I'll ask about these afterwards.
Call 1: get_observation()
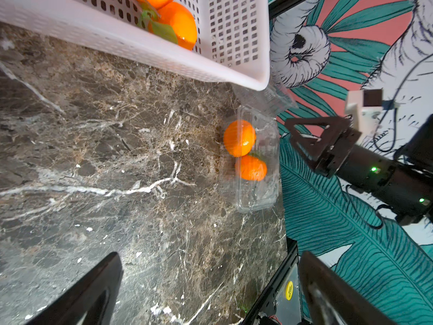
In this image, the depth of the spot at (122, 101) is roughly 0.216m.
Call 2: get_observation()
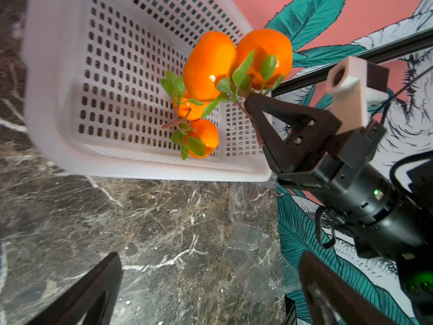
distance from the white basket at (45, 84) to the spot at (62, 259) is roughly 0.173m
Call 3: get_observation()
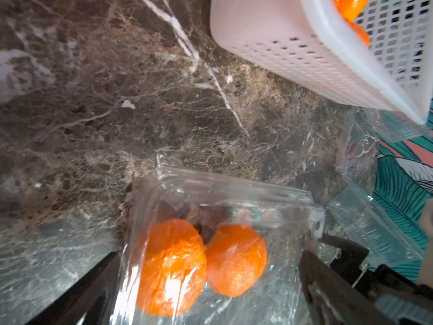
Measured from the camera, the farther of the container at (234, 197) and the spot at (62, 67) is the container at (234, 197).
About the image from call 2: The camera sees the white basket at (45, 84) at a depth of 0.109m.
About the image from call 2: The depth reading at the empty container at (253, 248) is 0.494m.
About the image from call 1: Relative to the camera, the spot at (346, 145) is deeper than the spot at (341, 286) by 0.191m.
